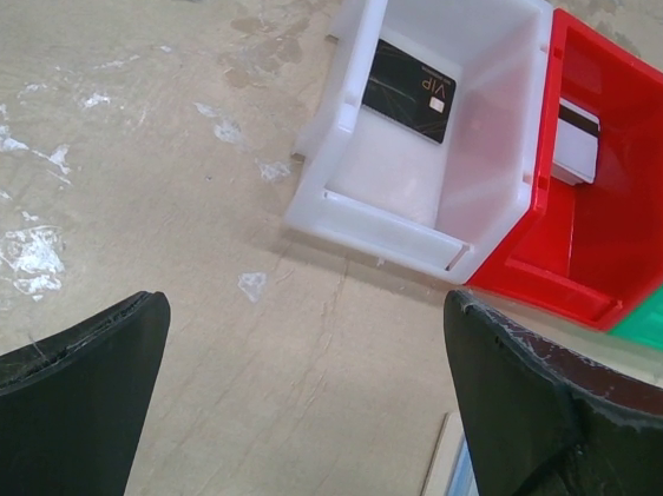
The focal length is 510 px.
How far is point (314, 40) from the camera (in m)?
0.337
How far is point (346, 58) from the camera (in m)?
0.275
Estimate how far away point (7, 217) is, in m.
0.249
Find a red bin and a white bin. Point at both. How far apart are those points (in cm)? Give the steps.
Red bin: at (588, 255), depth ≈ 36.9 cm
White bin: at (417, 200), depth ≈ 34.2 cm
Gap in the image plane ≈ 13.6 cm
Depth gap = 36.9 - 34.2 = 2.7 cm
Straight-line distance = √(gap in the image plane² + depth gap²) = √(13.6² + 2.7²) = 13.9 cm
